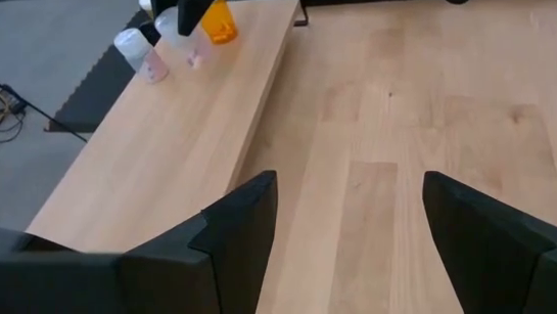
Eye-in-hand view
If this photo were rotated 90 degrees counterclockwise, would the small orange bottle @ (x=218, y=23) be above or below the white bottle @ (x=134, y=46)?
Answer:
Above.
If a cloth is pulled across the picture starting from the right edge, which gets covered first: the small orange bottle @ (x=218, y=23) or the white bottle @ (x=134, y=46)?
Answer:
The small orange bottle.
